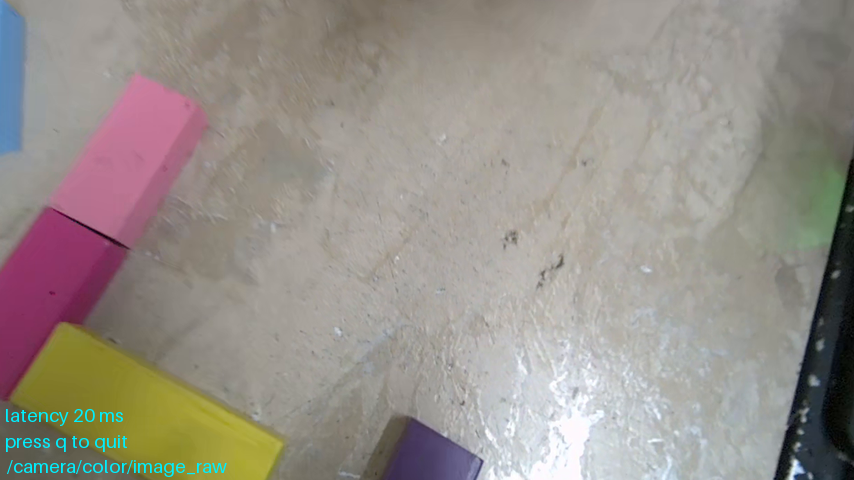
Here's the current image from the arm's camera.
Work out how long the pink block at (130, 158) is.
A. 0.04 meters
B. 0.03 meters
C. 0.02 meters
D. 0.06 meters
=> D. 0.06 meters
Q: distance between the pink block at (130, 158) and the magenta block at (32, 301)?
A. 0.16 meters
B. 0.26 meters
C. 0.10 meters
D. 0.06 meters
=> D. 0.06 meters
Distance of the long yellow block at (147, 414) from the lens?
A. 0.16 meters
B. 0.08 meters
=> A. 0.16 meters
